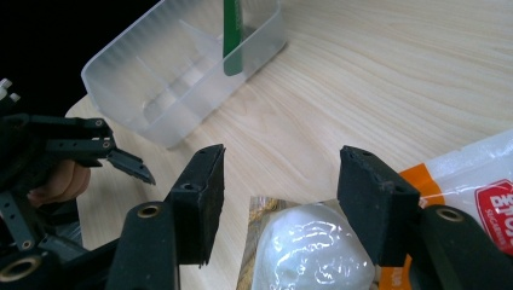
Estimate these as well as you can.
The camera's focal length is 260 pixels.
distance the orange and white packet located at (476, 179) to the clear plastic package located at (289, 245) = 10.9 centimeters
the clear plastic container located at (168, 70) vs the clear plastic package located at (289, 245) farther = the clear plastic container
